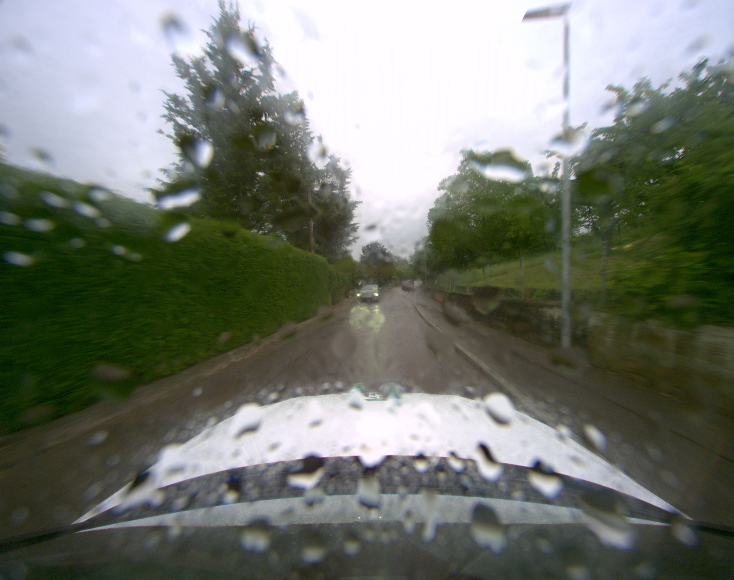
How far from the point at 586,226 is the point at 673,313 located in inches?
393

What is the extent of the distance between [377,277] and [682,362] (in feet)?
111

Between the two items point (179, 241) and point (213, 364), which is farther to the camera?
point (213, 364)

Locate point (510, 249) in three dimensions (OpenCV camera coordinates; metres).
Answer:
(16.45, -4.55, 32.57)

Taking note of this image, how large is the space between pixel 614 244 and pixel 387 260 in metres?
42.3

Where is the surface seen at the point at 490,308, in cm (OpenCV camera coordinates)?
(391, 66, 911)

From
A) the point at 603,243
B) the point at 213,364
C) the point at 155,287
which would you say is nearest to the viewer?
the point at 155,287

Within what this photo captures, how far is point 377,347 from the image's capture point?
6.95 m

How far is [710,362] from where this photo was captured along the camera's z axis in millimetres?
2947

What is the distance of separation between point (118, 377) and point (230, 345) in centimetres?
222

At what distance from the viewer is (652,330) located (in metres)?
3.46

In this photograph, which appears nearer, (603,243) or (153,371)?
(153,371)

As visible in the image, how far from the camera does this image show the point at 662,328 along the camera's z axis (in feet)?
11.4

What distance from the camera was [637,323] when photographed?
3799 millimetres

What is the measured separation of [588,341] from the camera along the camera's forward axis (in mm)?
4672

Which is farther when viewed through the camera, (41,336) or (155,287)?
(155,287)

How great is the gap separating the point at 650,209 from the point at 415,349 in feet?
15.9

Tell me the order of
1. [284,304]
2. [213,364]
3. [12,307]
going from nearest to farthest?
1. [12,307]
2. [213,364]
3. [284,304]

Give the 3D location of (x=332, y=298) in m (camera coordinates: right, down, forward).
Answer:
(-2.23, 0.56, 15.33)

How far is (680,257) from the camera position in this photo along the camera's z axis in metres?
3.19

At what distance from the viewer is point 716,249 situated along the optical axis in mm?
3329

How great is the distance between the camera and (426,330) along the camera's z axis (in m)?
9.65

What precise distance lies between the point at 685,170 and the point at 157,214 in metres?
6.54
